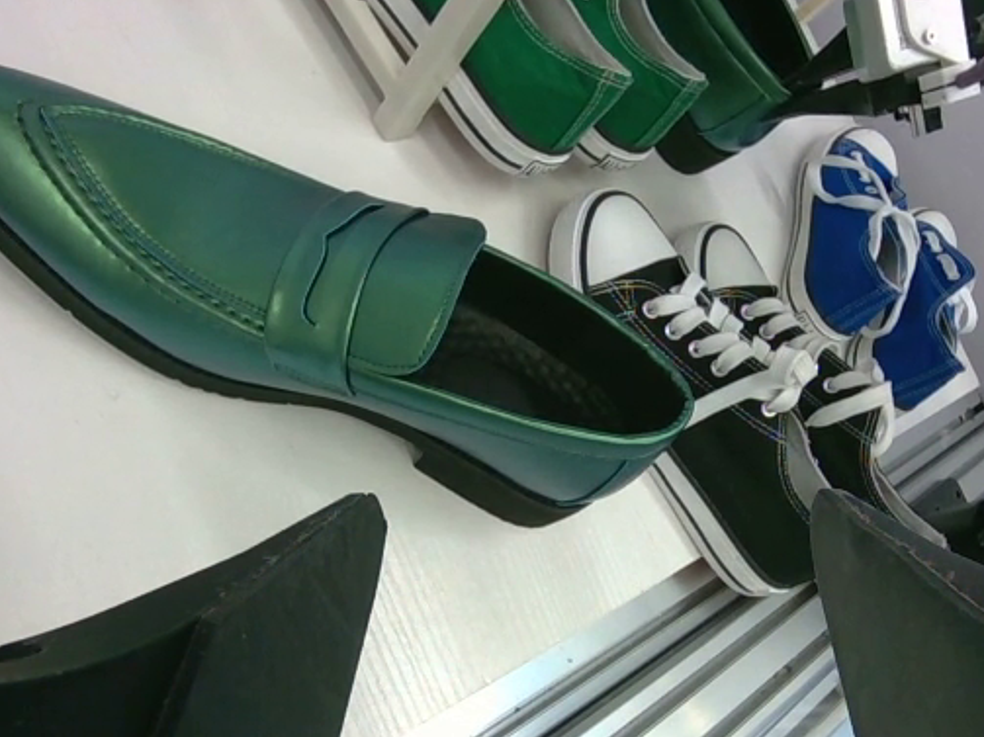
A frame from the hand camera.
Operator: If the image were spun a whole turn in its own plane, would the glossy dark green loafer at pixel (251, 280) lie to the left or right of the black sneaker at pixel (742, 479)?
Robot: left
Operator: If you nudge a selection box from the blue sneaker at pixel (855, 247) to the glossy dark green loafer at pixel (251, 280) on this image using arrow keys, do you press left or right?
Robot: left
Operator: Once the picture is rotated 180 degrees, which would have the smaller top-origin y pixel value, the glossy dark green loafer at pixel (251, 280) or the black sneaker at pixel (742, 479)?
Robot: the black sneaker
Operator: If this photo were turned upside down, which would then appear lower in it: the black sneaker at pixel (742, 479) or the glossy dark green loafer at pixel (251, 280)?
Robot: the glossy dark green loafer
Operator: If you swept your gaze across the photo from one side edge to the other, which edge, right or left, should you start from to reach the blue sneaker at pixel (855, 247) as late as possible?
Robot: left
